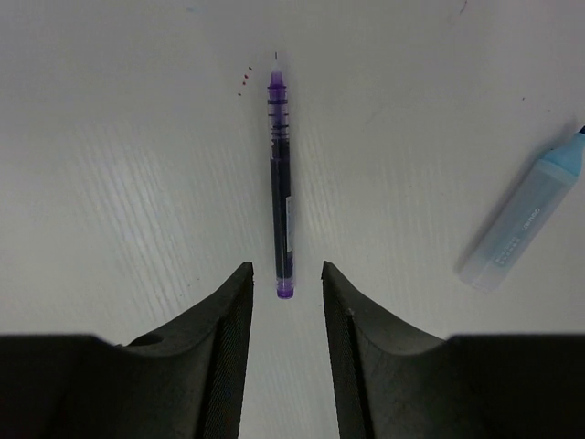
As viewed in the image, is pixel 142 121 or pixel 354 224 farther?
pixel 354 224

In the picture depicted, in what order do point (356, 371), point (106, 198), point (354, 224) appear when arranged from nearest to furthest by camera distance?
point (356, 371) < point (106, 198) < point (354, 224)

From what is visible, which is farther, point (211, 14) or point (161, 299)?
point (161, 299)

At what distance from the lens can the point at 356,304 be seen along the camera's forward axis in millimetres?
99

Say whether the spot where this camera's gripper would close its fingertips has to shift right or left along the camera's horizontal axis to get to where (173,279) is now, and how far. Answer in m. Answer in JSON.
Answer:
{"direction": "left", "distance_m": 0.062}

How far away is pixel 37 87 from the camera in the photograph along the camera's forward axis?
0.155m

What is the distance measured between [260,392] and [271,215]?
4.76 inches

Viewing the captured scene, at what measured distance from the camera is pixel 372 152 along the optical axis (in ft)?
0.600

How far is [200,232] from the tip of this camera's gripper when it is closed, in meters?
0.060

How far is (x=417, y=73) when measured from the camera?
6.78 inches

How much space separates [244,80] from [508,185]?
154mm

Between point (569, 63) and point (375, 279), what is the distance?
149mm

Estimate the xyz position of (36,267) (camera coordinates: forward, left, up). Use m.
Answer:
(0.182, 0.131, -0.024)

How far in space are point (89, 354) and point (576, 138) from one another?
0.238 meters

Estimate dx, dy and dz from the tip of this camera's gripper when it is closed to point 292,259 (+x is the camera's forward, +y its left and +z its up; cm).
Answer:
(4.9, -0.3, -0.1)

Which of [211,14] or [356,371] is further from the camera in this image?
[211,14]

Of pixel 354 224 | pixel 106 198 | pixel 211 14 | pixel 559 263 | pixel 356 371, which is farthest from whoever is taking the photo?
pixel 559 263

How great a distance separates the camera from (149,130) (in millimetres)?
166

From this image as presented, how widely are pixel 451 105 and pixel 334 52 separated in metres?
0.066

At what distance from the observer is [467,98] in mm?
179

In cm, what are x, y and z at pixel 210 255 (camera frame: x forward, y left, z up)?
(19.2, 4.3, -1.9)

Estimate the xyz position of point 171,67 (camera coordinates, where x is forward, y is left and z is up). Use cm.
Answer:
(15.8, 5.3, 6.8)

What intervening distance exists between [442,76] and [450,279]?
0.382 ft

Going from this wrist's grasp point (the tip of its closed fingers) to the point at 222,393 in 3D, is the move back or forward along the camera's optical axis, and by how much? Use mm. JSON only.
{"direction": "back", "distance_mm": 68}

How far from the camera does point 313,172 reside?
0.183 m

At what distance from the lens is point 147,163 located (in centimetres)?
17.1

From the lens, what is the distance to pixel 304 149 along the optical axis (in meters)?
0.178
